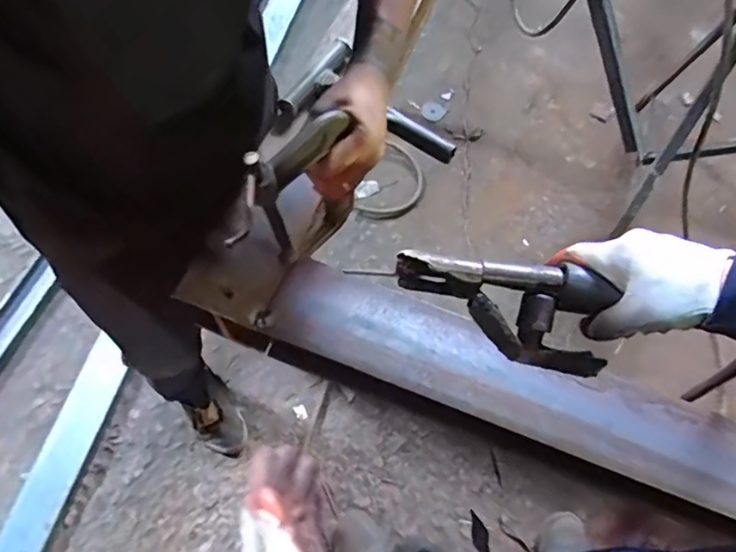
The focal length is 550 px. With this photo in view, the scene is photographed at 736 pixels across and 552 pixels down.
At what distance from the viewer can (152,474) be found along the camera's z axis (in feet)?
4.092

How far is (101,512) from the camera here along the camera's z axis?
119.4 centimetres

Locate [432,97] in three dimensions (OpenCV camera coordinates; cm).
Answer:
(21.1, -58.1, 179.3)

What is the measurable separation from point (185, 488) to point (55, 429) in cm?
33.1

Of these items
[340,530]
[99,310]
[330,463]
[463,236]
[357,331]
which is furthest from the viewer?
[463,236]

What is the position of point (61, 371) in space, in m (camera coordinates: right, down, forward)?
(-0.738, 0.231, 1.326)

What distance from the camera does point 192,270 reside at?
0.601m

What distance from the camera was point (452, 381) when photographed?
1.924 ft

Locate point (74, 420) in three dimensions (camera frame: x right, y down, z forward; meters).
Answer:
(-0.676, 0.332, 1.268)

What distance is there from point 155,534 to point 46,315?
57.7 cm

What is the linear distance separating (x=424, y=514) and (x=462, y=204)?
84.6 cm

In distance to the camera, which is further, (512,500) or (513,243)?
(513,243)

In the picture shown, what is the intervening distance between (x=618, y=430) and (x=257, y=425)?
922 mm

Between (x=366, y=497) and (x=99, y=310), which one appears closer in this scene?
(x=99, y=310)

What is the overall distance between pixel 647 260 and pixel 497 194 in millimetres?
1258

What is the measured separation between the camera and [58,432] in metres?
1.260

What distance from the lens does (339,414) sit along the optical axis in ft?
4.382

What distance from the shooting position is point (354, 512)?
1.229 m

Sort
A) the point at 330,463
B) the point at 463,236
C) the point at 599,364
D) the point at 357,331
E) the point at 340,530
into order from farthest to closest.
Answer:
the point at 463,236 → the point at 330,463 → the point at 340,530 → the point at 357,331 → the point at 599,364

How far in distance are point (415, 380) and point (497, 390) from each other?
0.086 metres

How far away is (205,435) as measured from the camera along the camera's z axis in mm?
1257

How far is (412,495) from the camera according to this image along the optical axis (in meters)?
1.261

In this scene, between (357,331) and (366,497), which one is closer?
(357,331)
